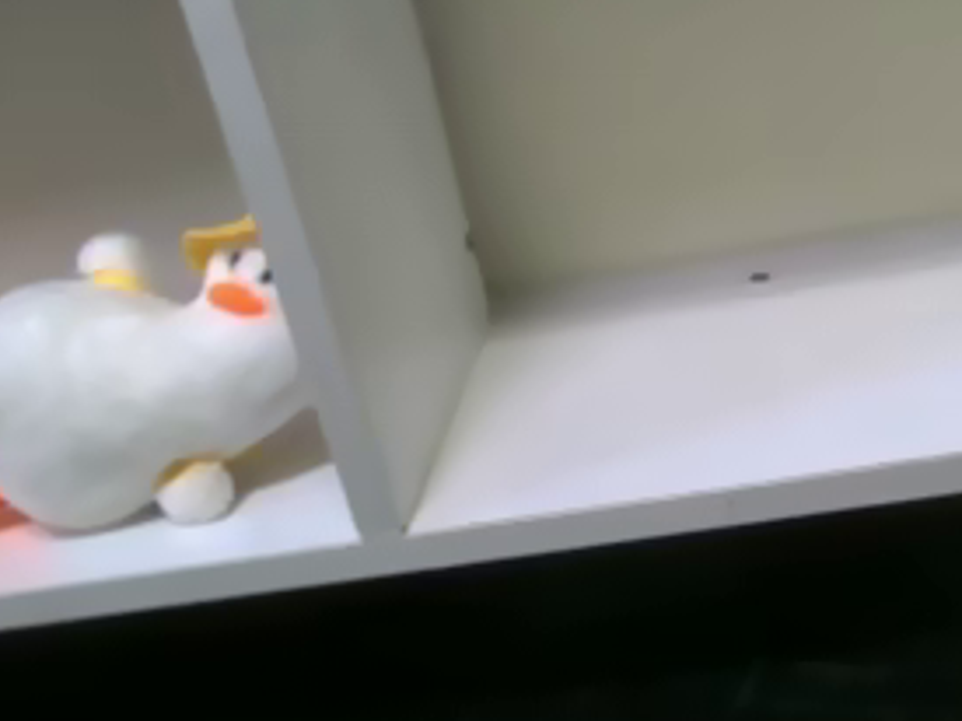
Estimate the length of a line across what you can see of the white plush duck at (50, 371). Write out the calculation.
Actual span ≈ 7.4 cm
Endpoints: (37, 285), (75, 527)
Span in pixels = √((75 − 37)² + (527 − 285)²) = 245 px
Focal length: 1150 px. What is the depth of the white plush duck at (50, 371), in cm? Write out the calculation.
Depth = focal length × actual span ÷ span in pixels = 1150 × 7.4 ÷ 245 = 34.7 cm
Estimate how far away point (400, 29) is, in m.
0.401
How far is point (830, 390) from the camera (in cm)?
35.1
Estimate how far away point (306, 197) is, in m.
0.283
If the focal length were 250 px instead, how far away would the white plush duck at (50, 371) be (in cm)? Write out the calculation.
Depth = focal length × actual span ÷ span in pixels = 250 × 7.4 ÷ 245 = 7.6 cm
